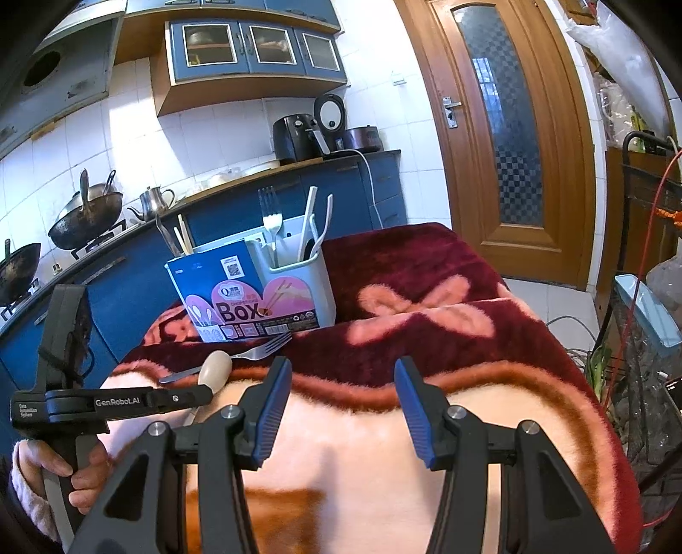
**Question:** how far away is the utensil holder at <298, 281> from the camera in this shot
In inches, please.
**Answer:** roughly 10.1 in

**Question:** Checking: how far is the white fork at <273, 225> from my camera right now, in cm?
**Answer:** roughly 28.9 cm

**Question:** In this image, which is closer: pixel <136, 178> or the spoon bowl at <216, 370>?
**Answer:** the spoon bowl at <216, 370>

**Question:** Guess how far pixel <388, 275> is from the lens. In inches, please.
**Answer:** roughly 13.8 in

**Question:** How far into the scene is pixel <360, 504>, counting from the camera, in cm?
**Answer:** roughly 11.0 cm

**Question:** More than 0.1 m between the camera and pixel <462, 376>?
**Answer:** yes

